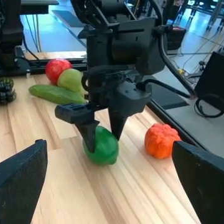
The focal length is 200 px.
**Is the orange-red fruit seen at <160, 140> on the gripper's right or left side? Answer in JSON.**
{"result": "right"}

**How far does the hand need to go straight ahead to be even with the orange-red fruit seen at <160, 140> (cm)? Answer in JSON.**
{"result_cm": 28.6}

